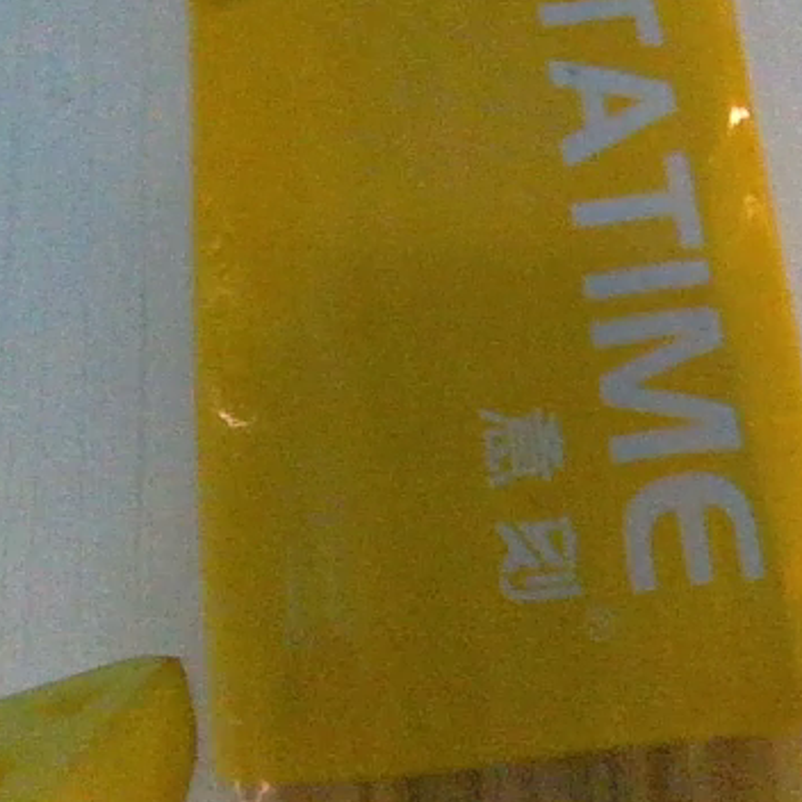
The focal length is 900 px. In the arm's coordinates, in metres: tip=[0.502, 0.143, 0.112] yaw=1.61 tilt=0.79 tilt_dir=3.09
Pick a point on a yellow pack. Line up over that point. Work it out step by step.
Yellow pack: pixel (518, 520)
Going straight down, the gripper lands at: (506, 702)
Offset right in the picture ≈ 0.001 m
Offset up in the picture ≈ 0.019 m
Picture right, in the arm's axes = (cos(yaw), sin(yaw)) = (cos(1.61), sin(1.61)) = (-0.039, 0.999)
Picture up, in the arm's axes = (-sin(yaw), cos(yaw)) = (-0.999, -0.039)
Move = offset right · picture right + offset up · picture up = 0.001 · (-0.039, 0.999) + 0.019 · (-0.999, -0.039) = (-0.019, 0.000) m
Goal = tip + move = (0.502, 0.143) + (-0.019, 0.000) = (0.483, 0.143) m
Distance to move = √((-0.019)² + 0.000²) = 0.019 m
Lined up before the move (within 0.02 m)? 0.019 < 0.02, so yes
